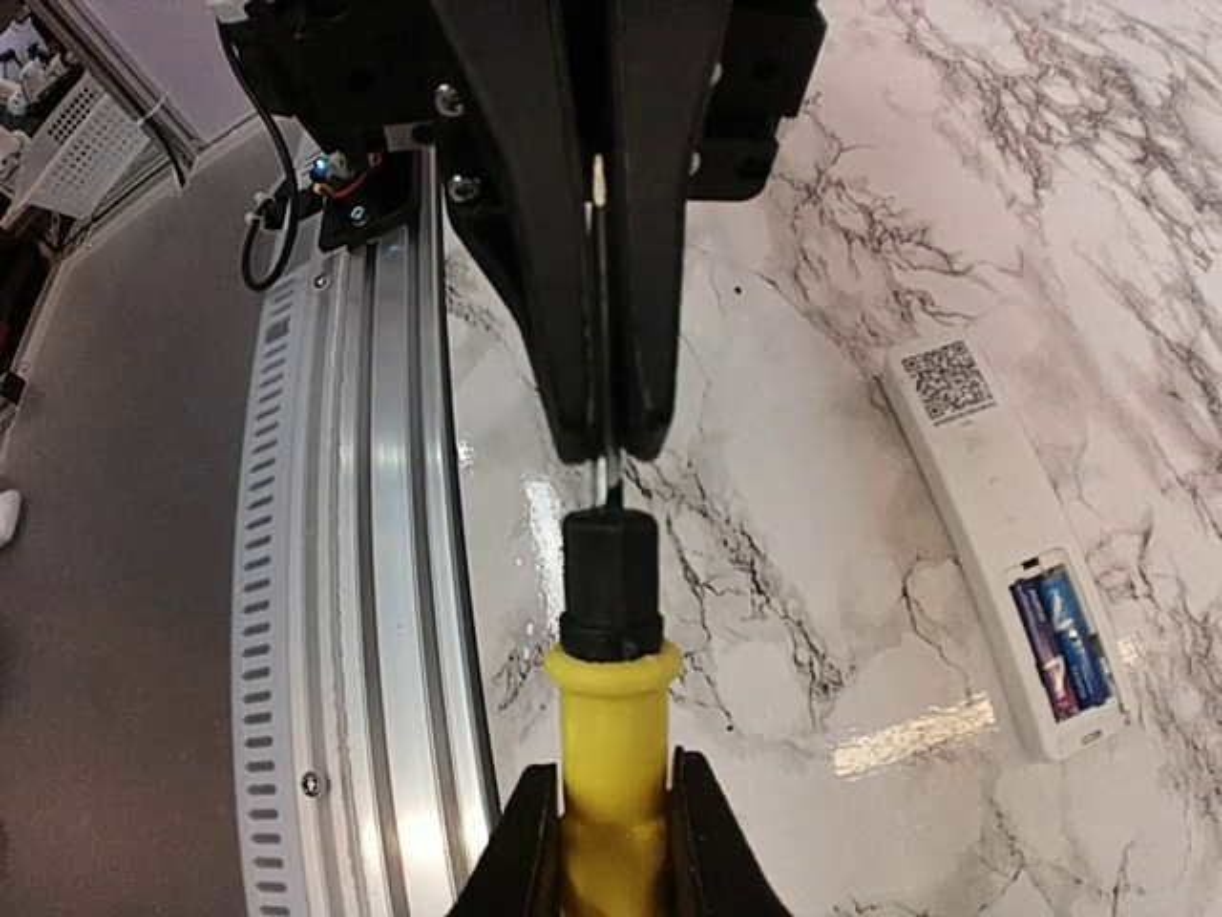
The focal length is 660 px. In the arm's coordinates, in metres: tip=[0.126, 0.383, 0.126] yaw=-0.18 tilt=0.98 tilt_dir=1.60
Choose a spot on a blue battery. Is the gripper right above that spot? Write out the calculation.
Blue battery: pixel (1089, 673)
Going straight down, the gripper lands at: (610, 783)
Gap right in the image ≈ 0.122 m
Gap up in the image ≈ 0.014 m
Image right, in the arm's axes = (cos(yaw), sin(yaw)) = (cos(-0.18), sin(-0.18)) = (0.984, -0.179)
Image up, in the arm's axes = (-sin(yaw), cos(yaw)) = (0.179, 0.984)
Move = gap right × image right + gap up × image up = 0.122 × (0.984, -0.179) + 0.014 × (0.179, 0.984) = (0.123, -0.008) m
Target = tip + move = (0.126, 0.383) + (0.123, -0.008) = (0.249, 0.375) m
Length of the move = √(0.123² + (-0.008)²) = 0.123 m
Lined up (within 0.02 m)? 0.123 ≥ 0.02, so no
